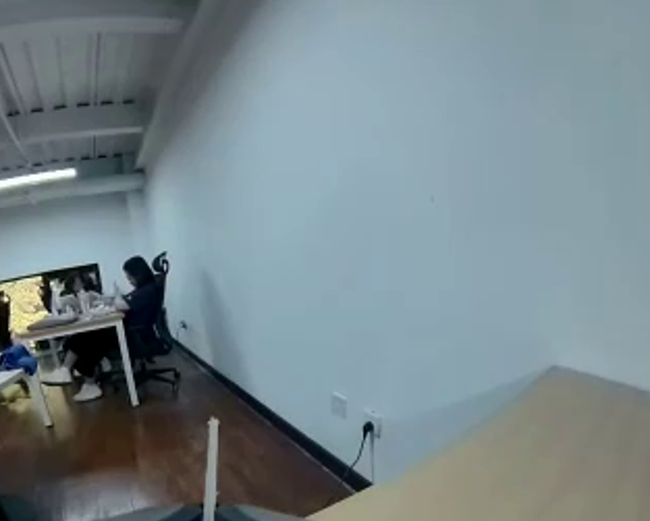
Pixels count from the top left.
The point at (23, 476) — depth in cm? Use a full sentence. The range from the camera to the point at (23, 476) is 83.9 cm.
Along the viewing direction, how far away is the point at (71, 302) in cm? Use a full sentence. Seen from the camera, the point at (71, 302) lies at a depth of 205.7 cm.
Quick one: depth of the point at (71, 339) in cm? Use a full sentence. The point at (71, 339) sits 178.6 cm from the camera.
What's the distance from my viewpoint to the point at (235, 123) in cm? Use a full sentence. Seen from the camera, the point at (235, 123) lies at a depth of 175.9 cm.
Are the camera and the point at (98, 509) separated by more than 45 cm? Yep
In this photo, does the point at (374, 167) lie less than 60 cm from the point the shot was taken from? Nope
